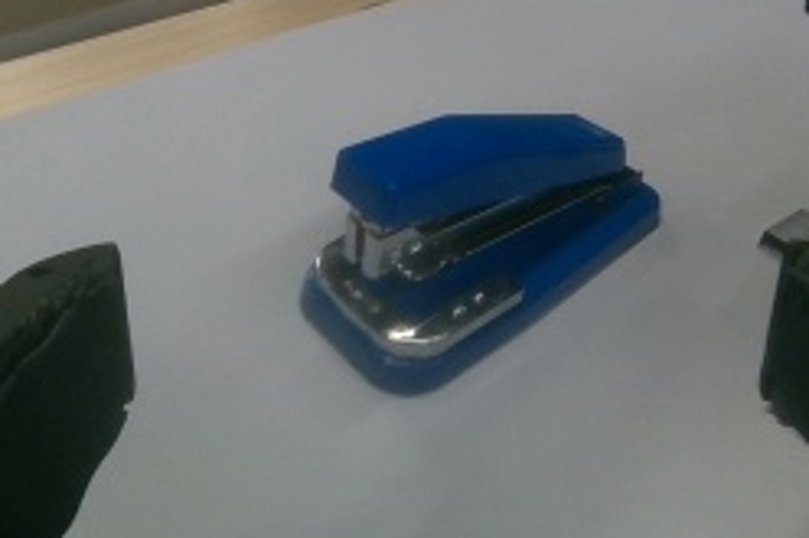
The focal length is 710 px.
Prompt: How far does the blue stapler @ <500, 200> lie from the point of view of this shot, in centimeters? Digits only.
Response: 20.7

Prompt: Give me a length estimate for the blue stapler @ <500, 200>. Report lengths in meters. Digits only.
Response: 0.116

